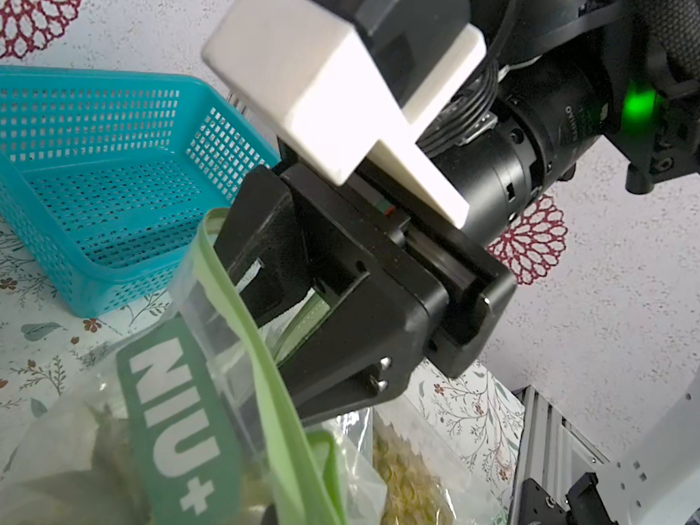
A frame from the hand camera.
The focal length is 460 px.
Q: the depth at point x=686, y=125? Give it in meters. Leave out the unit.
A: 0.181
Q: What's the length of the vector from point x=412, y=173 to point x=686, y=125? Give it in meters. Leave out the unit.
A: 0.126
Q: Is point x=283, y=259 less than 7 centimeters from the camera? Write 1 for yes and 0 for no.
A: 0
